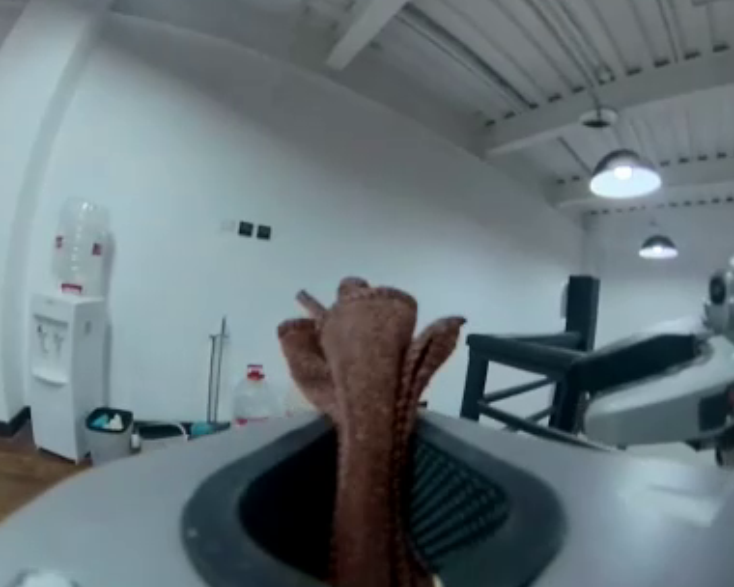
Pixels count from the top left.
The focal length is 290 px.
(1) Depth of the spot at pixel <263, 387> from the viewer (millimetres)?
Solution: 1614mm, roughly.
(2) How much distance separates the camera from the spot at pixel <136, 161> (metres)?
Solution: 1.271m from the camera.
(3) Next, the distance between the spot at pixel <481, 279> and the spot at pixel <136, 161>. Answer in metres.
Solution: 2.908m
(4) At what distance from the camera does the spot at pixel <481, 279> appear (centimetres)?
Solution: It's 276.5cm away.
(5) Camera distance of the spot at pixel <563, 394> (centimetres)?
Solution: 132.0cm from the camera.
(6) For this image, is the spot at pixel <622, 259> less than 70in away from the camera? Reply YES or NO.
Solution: NO
